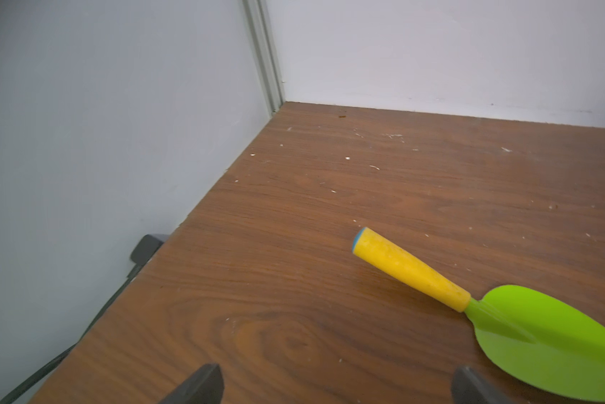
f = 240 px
Measured sideways from the fingers, the position of the trowel at pixel (x=510, y=327) is 14.1 centimeters to the right.
In the left-right direction, the dark plug at pixel (x=147, y=248) is displaced from the claw by 21.9 centimeters to the left.
